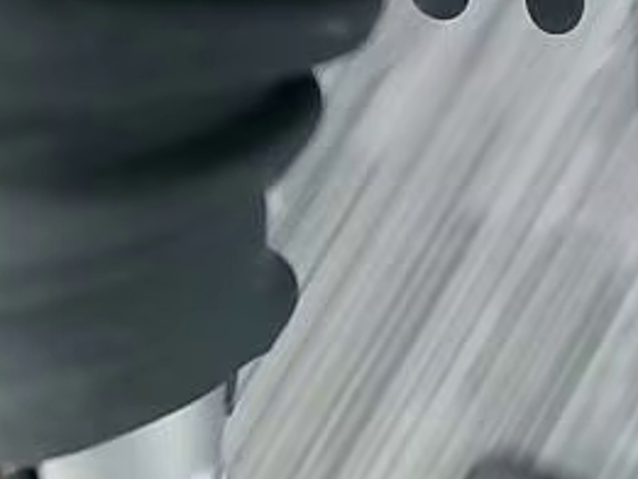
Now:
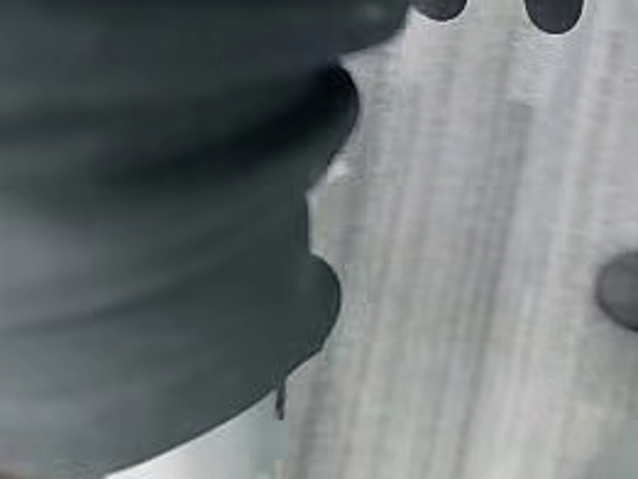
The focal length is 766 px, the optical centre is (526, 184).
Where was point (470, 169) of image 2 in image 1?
[400, 259]
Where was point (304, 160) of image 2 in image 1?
on the gripper
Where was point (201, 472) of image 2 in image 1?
on the gripper
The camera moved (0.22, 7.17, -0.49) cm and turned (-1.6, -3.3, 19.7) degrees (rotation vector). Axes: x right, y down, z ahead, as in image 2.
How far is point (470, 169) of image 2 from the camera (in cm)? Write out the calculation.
In image 1: (400, 259)
Lens distortion: small
Without the rotation = (400, 259) rotated by (1.6, 3.3, -19.7) degrees = (473, 268)
Disparity in y = 268 - 169 = 99 px
Pixels from centre = 268 - 184 = 84 px
Depth = (focal length * move down - pixels from centre * move ahead) / disparity = (766 * 7.17 - 84 * (-0.49)) / 99 = (5492.22 - (-41.16)) / 99 = 5533.38 / 99 = 55.9 cm
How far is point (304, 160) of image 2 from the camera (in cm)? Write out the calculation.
In image 1: it moves with the camera, so can't triangulate
Depth by eye ≈ 7.7 cm
